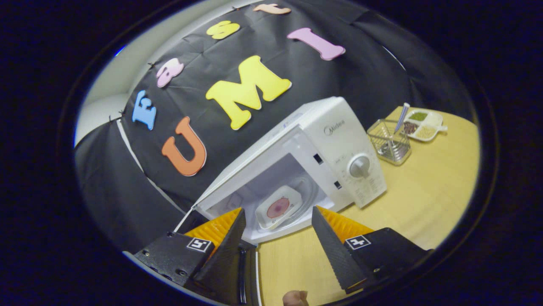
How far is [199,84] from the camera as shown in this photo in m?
0.547

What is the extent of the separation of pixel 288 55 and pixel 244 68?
21.8cm

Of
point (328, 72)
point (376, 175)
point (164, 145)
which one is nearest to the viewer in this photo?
point (376, 175)

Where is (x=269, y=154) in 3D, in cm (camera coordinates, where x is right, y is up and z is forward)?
(-0.5, 0.4, 22.6)

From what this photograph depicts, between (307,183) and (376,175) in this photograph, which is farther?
(307,183)

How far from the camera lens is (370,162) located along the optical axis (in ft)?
0.614

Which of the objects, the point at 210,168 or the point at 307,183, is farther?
the point at 210,168

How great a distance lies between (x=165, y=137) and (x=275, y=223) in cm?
77.9

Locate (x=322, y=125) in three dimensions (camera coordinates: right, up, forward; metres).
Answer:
(0.069, 0.048, 0.175)

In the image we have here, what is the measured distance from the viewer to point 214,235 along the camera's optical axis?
0.278 ft

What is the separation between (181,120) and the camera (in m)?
0.596

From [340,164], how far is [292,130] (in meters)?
0.096

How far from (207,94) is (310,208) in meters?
0.681

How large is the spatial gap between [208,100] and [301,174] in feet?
1.882

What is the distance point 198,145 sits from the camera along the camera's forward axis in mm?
627

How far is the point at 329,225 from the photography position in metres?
0.098

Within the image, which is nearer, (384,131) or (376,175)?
(376,175)

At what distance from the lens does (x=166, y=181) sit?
680mm

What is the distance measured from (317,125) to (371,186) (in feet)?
0.567

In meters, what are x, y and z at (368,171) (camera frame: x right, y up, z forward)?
(0.165, -0.030, 0.193)

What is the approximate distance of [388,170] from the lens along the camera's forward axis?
0.849 ft

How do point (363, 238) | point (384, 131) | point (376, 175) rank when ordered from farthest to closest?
1. point (384, 131)
2. point (376, 175)
3. point (363, 238)

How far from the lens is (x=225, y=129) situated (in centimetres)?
60.5
